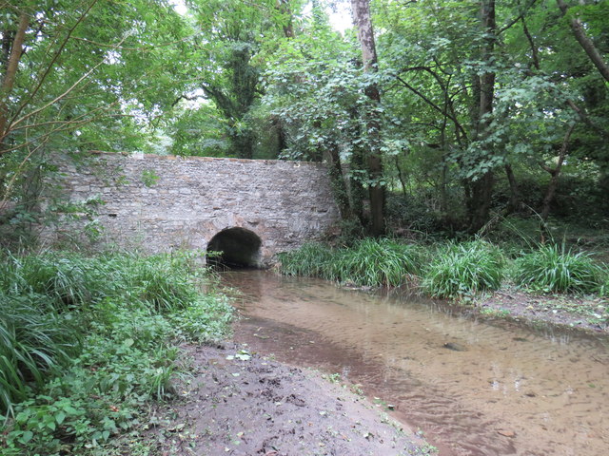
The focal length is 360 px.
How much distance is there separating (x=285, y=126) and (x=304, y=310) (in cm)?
687

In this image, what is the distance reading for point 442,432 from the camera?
225 cm

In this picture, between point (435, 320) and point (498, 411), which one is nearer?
point (498, 411)

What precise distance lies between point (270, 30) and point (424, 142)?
462cm

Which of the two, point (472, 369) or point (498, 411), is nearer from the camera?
point (498, 411)

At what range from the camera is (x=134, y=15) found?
301 cm

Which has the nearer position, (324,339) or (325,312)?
(324,339)

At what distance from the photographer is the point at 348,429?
2.04 meters

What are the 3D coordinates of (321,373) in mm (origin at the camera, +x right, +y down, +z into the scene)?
(135, 1185, 2939)

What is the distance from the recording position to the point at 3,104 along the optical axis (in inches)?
96.8

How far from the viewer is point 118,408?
6.19 ft

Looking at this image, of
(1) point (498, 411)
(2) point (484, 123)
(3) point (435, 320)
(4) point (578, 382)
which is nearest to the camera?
(1) point (498, 411)

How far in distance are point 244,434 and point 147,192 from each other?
657 cm

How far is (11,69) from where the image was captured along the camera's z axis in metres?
2.43

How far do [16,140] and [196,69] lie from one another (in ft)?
7.20

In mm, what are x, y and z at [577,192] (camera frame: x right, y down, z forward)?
(6554, -858, 8711)

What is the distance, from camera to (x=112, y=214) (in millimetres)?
7238

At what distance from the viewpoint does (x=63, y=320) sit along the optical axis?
96.5 inches

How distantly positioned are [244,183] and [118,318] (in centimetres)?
575

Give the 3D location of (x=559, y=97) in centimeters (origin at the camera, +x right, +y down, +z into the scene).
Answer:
(408, -209, 579)

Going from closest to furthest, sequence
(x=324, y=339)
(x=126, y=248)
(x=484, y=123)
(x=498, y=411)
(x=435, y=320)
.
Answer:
(x=498, y=411) < (x=324, y=339) < (x=435, y=320) < (x=126, y=248) < (x=484, y=123)

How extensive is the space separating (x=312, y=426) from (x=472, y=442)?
38.8 inches

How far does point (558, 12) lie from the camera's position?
6.59 metres
